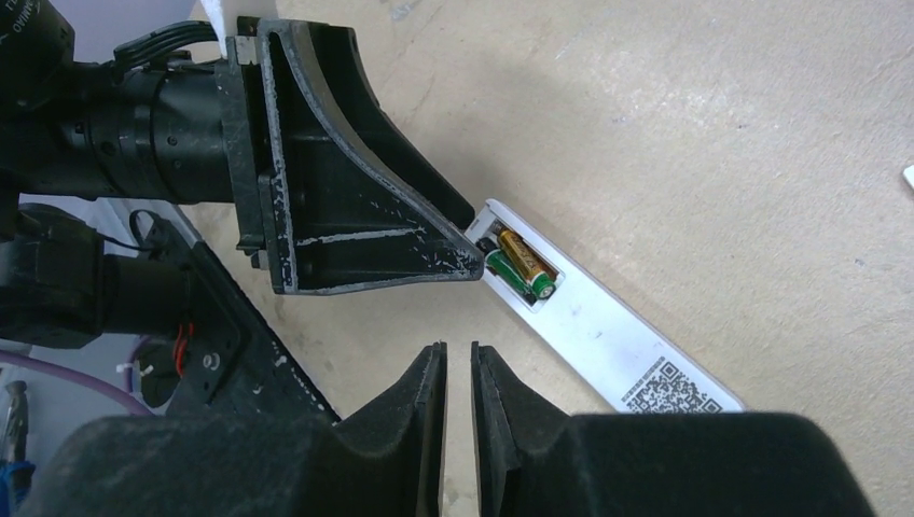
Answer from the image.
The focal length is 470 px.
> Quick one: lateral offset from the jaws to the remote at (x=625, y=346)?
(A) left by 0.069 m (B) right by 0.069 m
(B) right by 0.069 m
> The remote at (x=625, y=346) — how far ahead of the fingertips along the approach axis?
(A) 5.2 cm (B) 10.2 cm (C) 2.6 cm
(C) 2.6 cm
